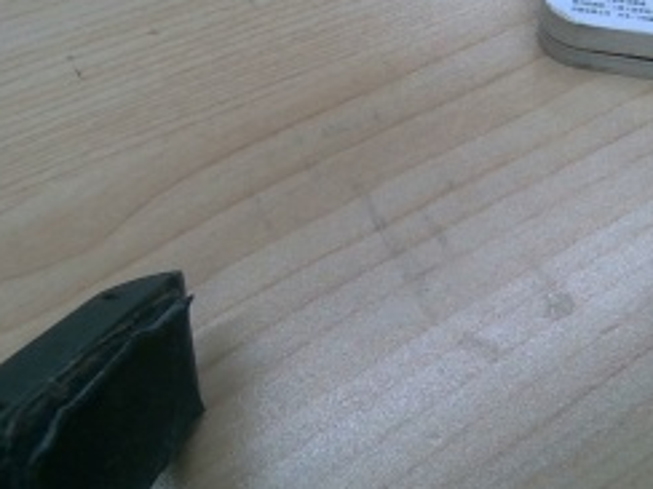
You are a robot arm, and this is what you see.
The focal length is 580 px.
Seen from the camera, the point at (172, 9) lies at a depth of 14.5 cm.
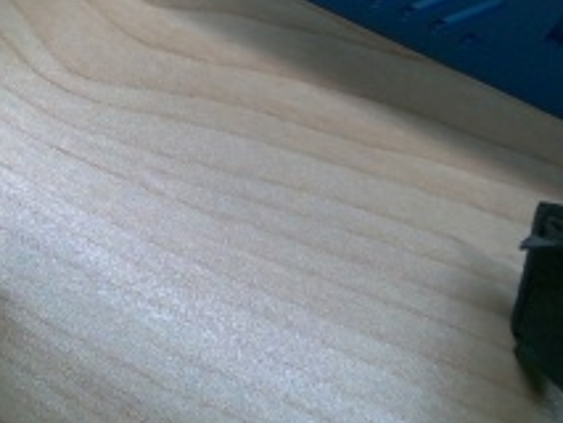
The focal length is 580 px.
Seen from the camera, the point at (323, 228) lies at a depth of 10.9 cm.
